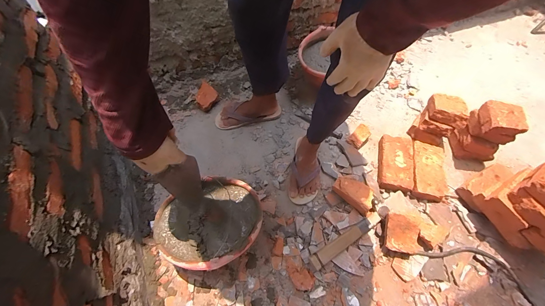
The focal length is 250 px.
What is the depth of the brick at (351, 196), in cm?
78.6
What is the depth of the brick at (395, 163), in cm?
86.3
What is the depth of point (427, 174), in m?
0.822
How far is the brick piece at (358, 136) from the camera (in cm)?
91.7
